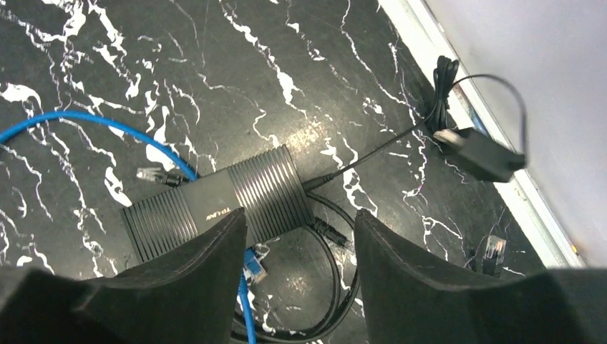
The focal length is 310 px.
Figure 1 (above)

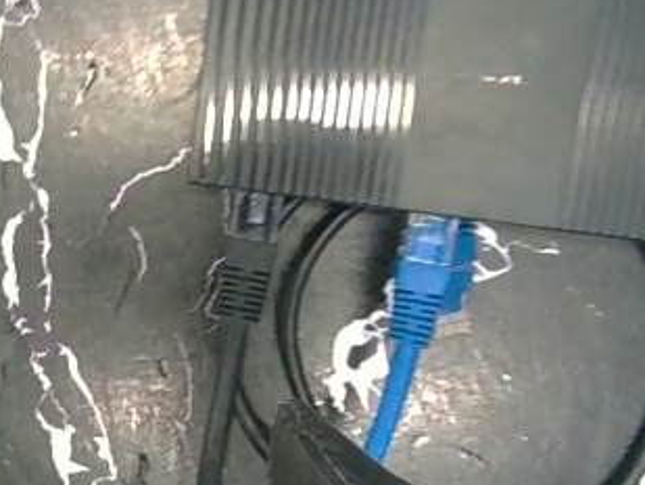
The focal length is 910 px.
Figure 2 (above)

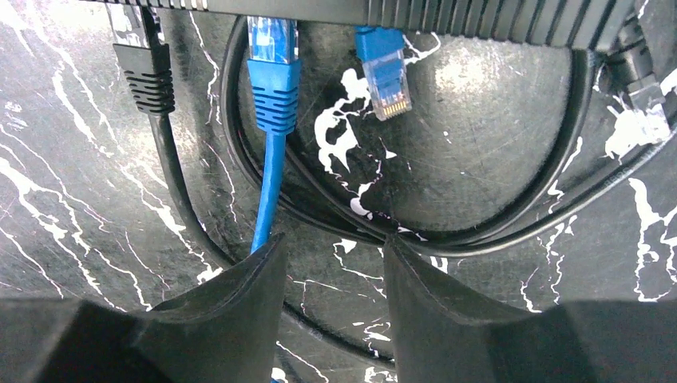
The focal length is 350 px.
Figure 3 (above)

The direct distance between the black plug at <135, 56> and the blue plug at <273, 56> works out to 4.6 centimeters.
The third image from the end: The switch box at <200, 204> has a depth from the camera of 24.6 centimeters.
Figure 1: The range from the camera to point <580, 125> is 23.2 centimeters.
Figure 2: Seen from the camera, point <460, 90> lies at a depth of 23.0 centimeters.
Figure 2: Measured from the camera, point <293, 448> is 12.4 centimeters away.
